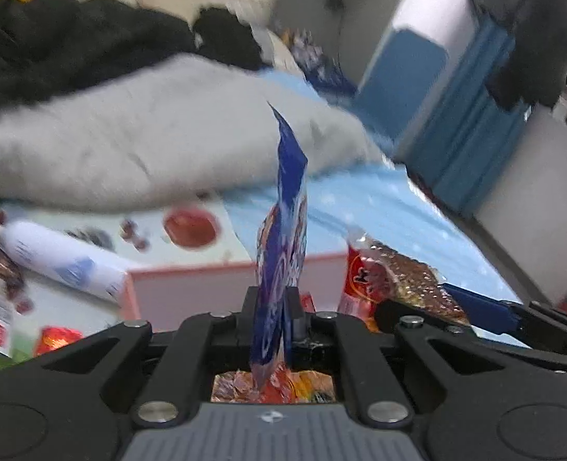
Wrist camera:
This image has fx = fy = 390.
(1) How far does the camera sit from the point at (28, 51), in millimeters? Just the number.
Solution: 576
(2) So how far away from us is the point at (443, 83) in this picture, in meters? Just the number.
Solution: 2.245
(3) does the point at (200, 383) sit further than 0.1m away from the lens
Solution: no
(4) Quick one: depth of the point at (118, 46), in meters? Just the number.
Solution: 0.689
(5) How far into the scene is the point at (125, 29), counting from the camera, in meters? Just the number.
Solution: 0.721
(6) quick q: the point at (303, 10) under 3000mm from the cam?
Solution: yes
